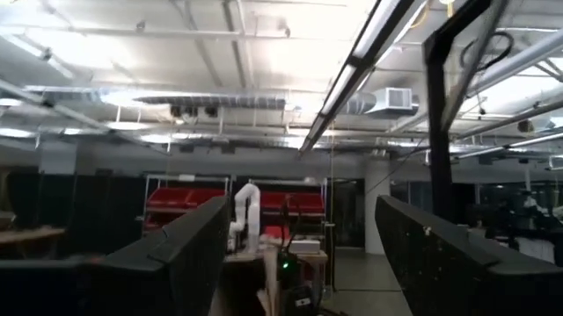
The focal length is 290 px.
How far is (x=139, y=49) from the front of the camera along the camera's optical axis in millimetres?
3169

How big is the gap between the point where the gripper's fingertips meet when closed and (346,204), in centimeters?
555.5

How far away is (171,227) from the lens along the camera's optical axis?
0.076 m

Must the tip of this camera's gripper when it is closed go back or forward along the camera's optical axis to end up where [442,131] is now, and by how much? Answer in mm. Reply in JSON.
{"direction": "forward", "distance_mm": 563}

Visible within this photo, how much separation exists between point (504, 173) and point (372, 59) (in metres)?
4.606

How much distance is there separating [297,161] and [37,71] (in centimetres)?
397.5

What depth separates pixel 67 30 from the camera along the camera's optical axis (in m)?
2.764

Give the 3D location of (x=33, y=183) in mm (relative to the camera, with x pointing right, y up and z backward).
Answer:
(-3391, -306, -3825)

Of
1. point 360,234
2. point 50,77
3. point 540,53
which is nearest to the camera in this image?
point 540,53

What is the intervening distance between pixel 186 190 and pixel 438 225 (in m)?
4.421

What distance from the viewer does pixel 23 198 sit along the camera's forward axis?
3.705 m

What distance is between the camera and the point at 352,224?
5.427 m

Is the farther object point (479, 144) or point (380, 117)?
point (479, 144)

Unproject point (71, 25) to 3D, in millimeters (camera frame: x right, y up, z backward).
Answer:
(-2097, 1345, -2788)

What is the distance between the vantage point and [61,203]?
3766 millimetres

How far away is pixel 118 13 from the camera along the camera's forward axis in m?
2.653

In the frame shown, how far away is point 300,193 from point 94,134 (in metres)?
3.631

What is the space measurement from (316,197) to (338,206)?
78.2 cm

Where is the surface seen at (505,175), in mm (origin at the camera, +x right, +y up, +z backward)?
(3826, -252, -4860)

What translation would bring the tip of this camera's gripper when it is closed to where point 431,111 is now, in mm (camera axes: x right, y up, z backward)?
(351, 138, -581)

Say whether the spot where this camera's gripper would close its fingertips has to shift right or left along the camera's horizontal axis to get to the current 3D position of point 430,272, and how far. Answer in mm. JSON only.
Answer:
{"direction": "right", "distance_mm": 29}

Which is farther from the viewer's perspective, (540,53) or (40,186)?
(40,186)

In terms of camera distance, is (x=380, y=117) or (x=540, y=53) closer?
(x=540, y=53)

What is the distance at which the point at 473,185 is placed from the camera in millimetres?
5056

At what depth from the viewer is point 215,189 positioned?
4460mm

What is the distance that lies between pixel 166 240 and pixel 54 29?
3751mm

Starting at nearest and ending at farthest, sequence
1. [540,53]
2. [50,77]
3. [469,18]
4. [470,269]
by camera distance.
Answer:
[470,269] < [469,18] < [540,53] < [50,77]
